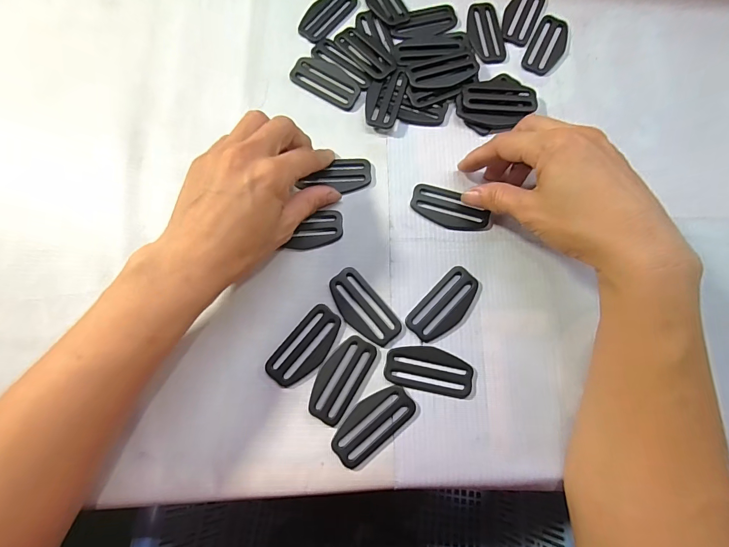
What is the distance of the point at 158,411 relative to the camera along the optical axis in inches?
9.66

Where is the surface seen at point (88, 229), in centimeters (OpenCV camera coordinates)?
(-20.7, -3.3, 27.7)

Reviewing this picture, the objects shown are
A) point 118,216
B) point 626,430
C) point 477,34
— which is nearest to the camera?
point 626,430

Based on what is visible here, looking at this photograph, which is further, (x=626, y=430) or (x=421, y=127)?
(x=421, y=127)

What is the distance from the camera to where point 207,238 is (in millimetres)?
207

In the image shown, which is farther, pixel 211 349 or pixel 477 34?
pixel 477 34

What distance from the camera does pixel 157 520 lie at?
0.990 ft

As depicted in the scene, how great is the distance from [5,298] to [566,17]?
49.5cm

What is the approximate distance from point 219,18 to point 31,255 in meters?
0.246

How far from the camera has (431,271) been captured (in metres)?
0.270

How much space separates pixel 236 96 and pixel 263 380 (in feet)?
0.755

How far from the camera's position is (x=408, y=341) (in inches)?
10.16

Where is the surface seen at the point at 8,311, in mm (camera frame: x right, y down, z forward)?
(-250, 26, 259)

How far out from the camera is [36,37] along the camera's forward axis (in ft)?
1.029

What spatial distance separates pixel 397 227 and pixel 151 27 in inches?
10.99

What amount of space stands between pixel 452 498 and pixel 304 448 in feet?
0.790

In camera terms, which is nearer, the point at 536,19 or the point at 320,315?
the point at 320,315

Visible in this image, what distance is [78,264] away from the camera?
0.268 metres

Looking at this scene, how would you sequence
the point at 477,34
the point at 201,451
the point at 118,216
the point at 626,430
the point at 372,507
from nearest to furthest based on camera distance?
the point at 626,430, the point at 201,451, the point at 118,216, the point at 477,34, the point at 372,507

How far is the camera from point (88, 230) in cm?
27.7

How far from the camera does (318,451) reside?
24.0 centimetres

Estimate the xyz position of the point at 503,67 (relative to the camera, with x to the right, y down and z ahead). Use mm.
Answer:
(118, -174, 311)

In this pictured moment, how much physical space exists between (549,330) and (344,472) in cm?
17.0
